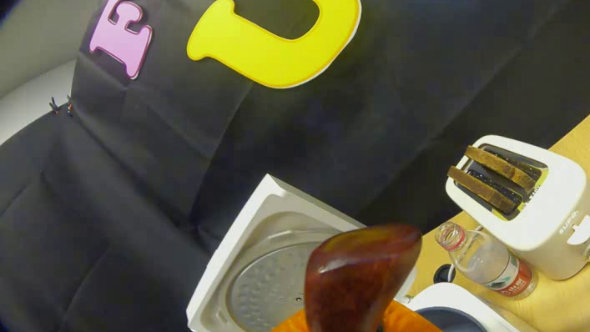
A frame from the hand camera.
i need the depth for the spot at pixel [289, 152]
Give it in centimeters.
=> 57.3
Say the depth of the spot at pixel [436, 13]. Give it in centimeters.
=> 35.6
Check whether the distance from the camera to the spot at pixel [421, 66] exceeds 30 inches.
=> no
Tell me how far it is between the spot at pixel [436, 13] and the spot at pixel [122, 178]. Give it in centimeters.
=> 87.8
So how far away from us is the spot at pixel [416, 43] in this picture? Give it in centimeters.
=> 39.8
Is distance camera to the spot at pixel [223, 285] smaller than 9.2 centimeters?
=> no
